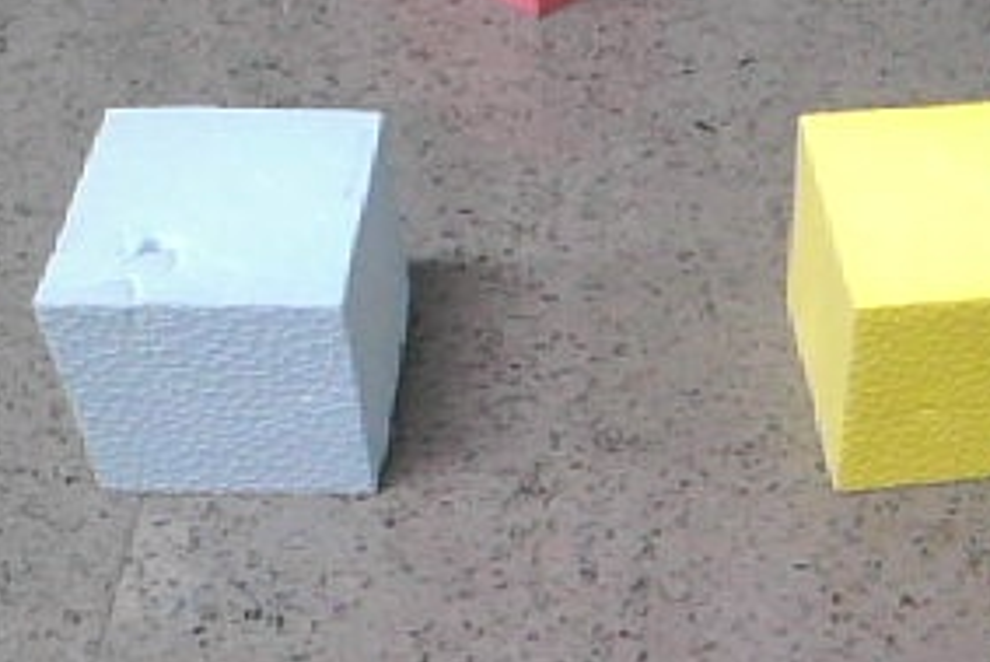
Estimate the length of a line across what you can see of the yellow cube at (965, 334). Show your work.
Real size ≈ 8.2 cm
Edge pixels: (947, 107), (977, 473)
Size in pixels = sqrt((977 - 947)^2 + (473 - 107)^2) = 367 px
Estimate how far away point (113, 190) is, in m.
0.360
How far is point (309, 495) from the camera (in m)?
0.380
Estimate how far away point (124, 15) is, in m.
0.499
